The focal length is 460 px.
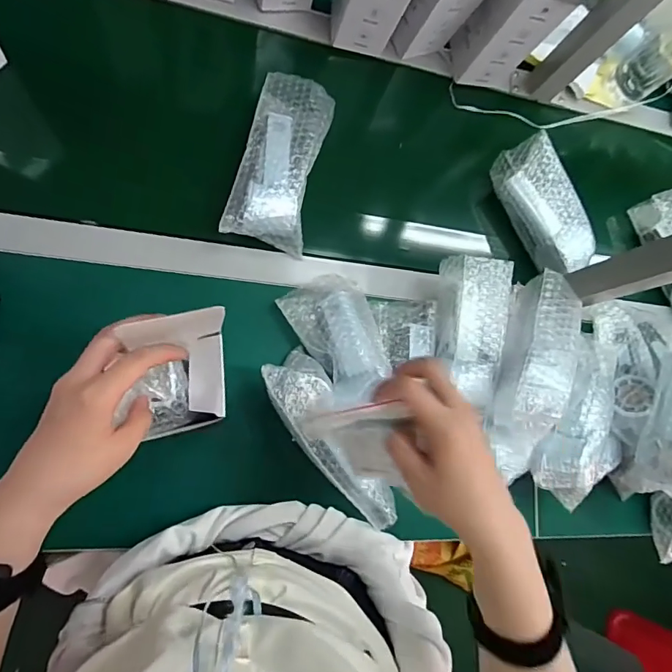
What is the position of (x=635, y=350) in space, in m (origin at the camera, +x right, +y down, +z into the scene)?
(0.396, 0.019, 0.607)

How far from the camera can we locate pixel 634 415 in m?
0.565

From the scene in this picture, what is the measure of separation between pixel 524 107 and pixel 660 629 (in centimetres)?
153.5

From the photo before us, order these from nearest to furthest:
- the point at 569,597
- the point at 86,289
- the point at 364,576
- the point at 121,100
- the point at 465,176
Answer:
the point at 364,576 < the point at 86,289 < the point at 121,100 < the point at 465,176 < the point at 569,597

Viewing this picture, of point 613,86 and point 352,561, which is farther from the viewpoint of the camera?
point 613,86

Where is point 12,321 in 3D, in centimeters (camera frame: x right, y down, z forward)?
(-33.7, -1.5, 47.8)

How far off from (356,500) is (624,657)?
1.558 m

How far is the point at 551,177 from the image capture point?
623 millimetres

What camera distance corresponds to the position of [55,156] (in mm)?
728

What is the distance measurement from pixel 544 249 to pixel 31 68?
735 millimetres

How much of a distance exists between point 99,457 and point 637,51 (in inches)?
35.35

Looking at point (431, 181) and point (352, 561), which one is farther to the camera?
point (431, 181)

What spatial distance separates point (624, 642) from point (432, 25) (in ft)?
5.848

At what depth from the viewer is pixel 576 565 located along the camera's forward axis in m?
1.553

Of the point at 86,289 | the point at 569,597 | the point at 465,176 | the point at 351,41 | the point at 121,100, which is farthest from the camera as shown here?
the point at 569,597

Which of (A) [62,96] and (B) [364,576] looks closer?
(B) [364,576]

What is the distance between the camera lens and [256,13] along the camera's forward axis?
1.992 ft

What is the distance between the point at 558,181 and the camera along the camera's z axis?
2.047 feet

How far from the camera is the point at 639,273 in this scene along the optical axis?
1.629 ft

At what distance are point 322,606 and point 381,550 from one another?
0.355 ft

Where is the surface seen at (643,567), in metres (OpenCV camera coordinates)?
(0.966, 0.729, 1.445)

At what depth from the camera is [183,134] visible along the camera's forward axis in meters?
0.850

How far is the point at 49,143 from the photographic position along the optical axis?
27.88 inches
